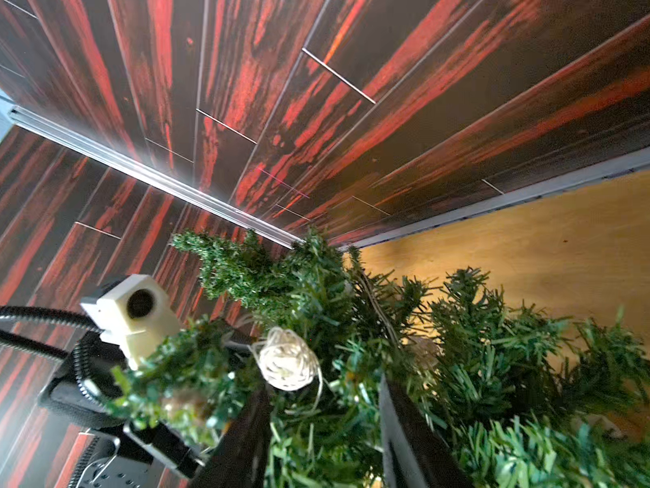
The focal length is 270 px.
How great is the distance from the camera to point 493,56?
0.28 metres

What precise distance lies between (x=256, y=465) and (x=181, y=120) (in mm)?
589

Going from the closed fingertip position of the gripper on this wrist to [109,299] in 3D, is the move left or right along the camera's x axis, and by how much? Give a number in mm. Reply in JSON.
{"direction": "left", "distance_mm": 145}

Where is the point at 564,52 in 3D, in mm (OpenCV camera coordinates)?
(229, -172, 264)

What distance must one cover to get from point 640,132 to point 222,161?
2.237 feet

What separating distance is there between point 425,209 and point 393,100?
0.28 meters

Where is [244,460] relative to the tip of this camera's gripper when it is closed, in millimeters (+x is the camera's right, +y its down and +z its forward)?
(-20, 2, -25)

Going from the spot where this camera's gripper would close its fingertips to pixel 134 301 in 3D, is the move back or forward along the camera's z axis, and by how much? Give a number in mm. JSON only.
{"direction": "forward", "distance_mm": 98}

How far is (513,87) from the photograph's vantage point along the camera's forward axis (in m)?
0.30

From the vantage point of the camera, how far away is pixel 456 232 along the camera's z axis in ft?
1.70

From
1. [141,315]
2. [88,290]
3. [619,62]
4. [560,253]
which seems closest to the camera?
[141,315]

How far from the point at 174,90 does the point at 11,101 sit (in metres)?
0.63

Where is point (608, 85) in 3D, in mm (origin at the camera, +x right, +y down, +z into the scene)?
(288, -151, 280)

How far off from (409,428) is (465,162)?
0.44 m

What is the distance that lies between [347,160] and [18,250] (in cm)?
87.4

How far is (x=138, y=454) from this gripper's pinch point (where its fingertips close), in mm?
307

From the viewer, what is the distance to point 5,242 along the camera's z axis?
68.5 centimetres

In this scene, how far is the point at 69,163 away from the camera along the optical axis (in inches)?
30.40

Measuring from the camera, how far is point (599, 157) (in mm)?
357

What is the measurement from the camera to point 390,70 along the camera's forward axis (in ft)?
1.05

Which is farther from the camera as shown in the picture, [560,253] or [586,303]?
[560,253]

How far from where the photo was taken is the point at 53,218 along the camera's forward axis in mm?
736

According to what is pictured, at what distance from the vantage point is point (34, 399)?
66.4 cm

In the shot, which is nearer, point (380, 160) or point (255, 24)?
point (255, 24)

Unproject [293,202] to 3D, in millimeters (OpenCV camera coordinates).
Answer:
(-86, -105, 735)

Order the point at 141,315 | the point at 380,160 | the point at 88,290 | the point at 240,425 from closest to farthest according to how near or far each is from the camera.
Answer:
the point at 240,425, the point at 141,315, the point at 380,160, the point at 88,290

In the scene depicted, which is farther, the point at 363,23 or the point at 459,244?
the point at 459,244
